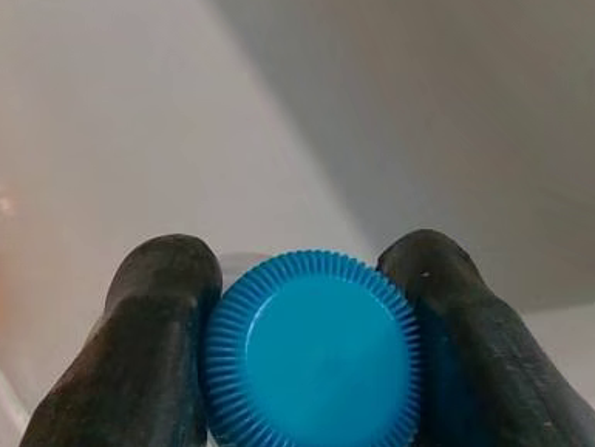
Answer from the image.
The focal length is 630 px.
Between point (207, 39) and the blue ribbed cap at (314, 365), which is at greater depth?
The more distant is point (207, 39).
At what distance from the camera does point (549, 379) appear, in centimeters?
Somewhere near 6.7 centimeters.
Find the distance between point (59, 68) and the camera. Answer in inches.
I'd say 10.3 inches.
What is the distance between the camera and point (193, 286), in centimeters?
It's about 8.0 centimeters away.
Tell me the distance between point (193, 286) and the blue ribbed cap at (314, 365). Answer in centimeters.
They're about 1.9 centimeters apart.
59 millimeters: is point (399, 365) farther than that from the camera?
yes
